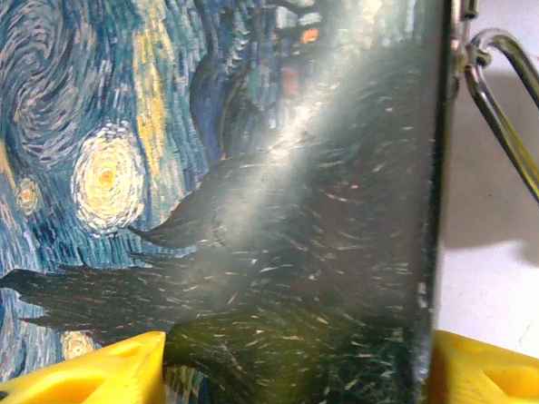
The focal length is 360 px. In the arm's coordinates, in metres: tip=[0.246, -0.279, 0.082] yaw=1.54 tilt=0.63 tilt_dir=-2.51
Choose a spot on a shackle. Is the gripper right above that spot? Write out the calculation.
Shackle: at (522, 127)
Spot straight below the gripper: (296, 350)
Offset right in the image ~ 0.062 m
Offset up in the image ~ 0.068 m
Image right, in the arm's axes = (cos(yaw), sin(yaw)) = (cos(1.54), sin(1.54)) = (0.031, 1.000)
Image up, in the arm's axes = (-sin(yaw), cos(yaw)) = (-1.000, 0.031)
Move = offset right * image right + offset up * image up = 0.062 * (0.031, 1.000) + 0.068 * (-1.000, 0.031) = (-0.066, 0.064) m
Target = tip + move = (0.246, -0.279) + (-0.066, 0.064) = (0.180, -0.215) m
Distance to move = sqrt((-0.066)**2 + 0.064**2) = 0.092 m
Lined up (within 0.02 m)? 0.092 >= 0.02, so no
